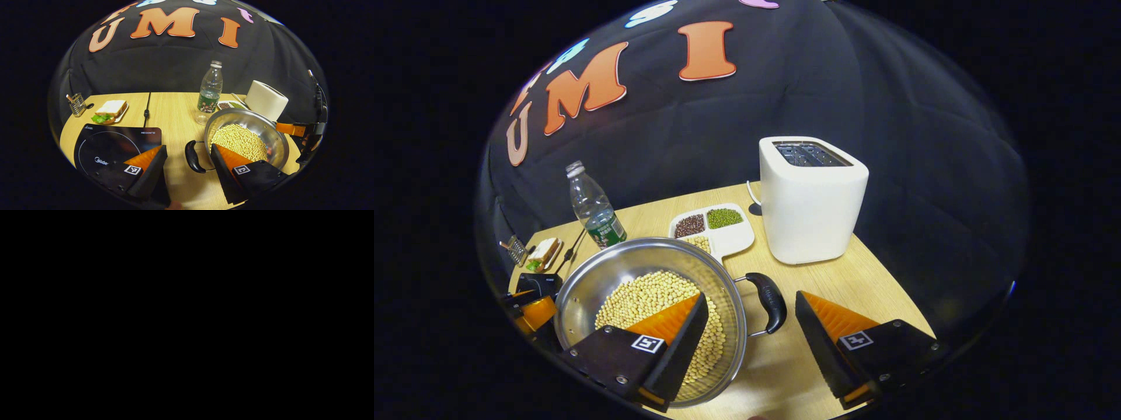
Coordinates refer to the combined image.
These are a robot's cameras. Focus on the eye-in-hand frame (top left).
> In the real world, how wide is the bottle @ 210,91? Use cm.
5.9 cm
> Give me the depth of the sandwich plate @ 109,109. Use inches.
10.1 in
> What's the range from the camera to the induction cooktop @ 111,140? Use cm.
15.7 cm
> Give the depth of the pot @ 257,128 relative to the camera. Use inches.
10.2 in
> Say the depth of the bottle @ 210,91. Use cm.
24.6 cm
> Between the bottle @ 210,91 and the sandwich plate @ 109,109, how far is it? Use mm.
350 mm
